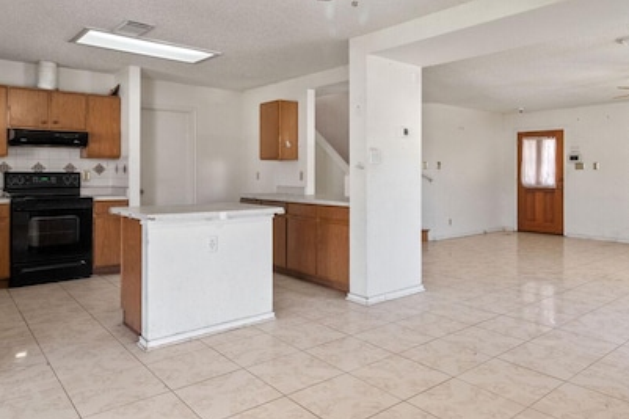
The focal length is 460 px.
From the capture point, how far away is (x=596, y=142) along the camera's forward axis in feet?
25.6

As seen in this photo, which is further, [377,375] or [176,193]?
[176,193]

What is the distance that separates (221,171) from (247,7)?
144 inches

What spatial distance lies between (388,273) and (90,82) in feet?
14.0

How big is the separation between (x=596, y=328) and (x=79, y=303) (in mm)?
4315

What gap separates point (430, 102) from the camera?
7789mm

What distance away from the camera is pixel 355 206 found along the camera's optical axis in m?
4.22

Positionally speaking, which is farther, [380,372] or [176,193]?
[176,193]

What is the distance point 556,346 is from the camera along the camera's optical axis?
3.13 metres

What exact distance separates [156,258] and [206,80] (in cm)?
355

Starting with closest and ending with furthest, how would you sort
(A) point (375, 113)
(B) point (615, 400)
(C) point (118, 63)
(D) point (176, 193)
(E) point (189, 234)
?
(B) point (615, 400) → (E) point (189, 234) → (A) point (375, 113) → (C) point (118, 63) → (D) point (176, 193)

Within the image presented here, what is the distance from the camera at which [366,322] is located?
3.67 m

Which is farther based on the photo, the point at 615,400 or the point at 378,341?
the point at 378,341

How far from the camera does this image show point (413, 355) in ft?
9.82

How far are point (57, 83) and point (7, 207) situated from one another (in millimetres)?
1546

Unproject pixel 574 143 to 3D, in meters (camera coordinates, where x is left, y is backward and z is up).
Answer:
(-4.70, -8.09, 1.20)

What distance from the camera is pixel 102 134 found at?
547 cm

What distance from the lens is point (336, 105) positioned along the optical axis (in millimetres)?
7119

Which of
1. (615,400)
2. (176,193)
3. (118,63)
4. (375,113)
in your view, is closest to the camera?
(615,400)

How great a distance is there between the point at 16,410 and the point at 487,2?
145 inches

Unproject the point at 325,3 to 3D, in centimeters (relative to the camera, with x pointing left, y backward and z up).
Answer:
(-8, -329, 151)

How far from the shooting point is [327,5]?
3305mm

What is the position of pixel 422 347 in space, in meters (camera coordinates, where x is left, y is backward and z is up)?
(-0.73, -3.13, -0.92)
